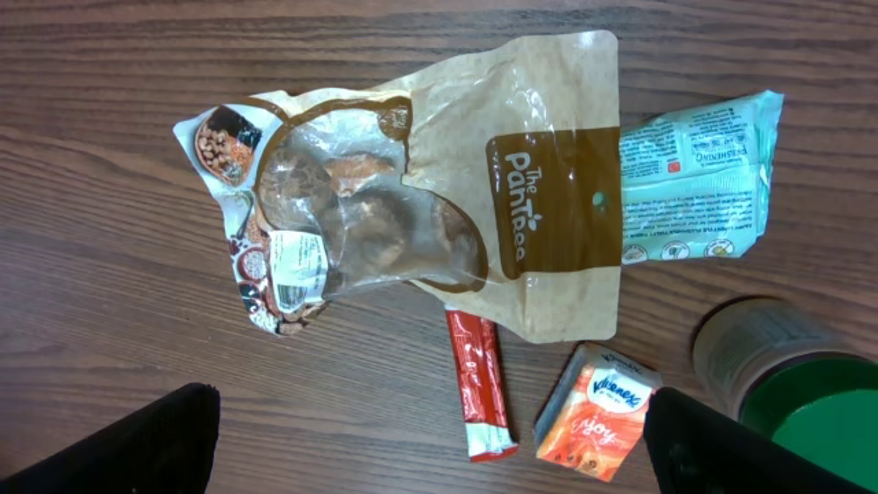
Q: Operator question: how far should I jog the arm left/right and up/down to center on the red packet located at [491, 445], in inches? Format: JSON Use signs: + is right and up.
A: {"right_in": 1.4, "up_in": -6.6}
Q: For alignment with the crinkly beige snack bag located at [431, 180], how should the TCP move sideways and vertically in the tool frame, in inches? Format: JSON Positive means right and up.
A: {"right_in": -0.1, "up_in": 0.3}
Q: Advance the TCP 3 inches along its approach direction: would it remain short of the crinkly beige snack bag? Format: JSON
A: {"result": true}
Q: Give me the fingertip distance to the white barcode sticker. I need it in inches. Format: JSON
A: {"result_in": 7.0}
Q: Along the viewing direction, how far away is the red packet located at [491, 445], in inches? Format: JSON
A: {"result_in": 11.4}
